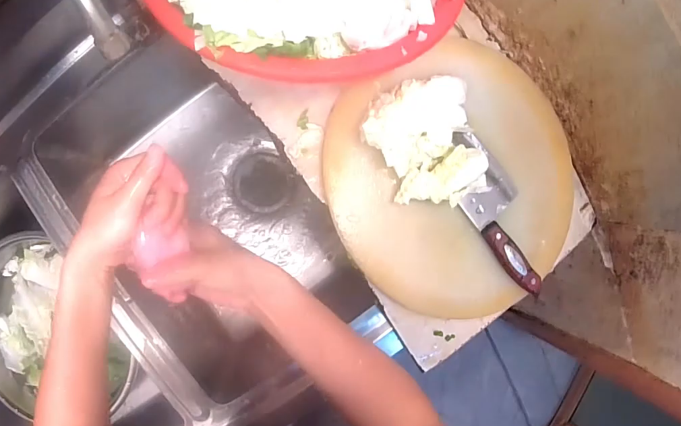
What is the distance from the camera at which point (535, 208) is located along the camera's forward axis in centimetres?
49.7

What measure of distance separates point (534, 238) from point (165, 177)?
0.436 meters

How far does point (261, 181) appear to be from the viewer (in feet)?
2.523

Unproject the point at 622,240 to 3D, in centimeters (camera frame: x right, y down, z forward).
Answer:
(41.7, 1.9, 50.0)

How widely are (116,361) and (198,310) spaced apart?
205 mm

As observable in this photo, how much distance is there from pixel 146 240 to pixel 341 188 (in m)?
0.224

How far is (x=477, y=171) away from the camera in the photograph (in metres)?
0.441

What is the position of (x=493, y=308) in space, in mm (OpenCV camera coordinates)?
(205, 115, 508)

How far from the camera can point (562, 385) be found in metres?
1.392

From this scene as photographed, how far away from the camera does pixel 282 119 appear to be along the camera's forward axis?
47.1 centimetres

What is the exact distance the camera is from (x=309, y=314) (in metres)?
0.352

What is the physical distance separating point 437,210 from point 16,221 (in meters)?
0.688

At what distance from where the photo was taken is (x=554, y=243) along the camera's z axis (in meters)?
0.509

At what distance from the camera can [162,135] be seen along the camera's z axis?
2.469 feet

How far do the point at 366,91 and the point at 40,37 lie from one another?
40.9 centimetres

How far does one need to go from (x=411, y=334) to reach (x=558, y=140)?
33.0cm

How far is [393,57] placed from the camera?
14.46 inches

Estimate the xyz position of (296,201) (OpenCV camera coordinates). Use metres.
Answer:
(-0.082, -0.022, 0.778)
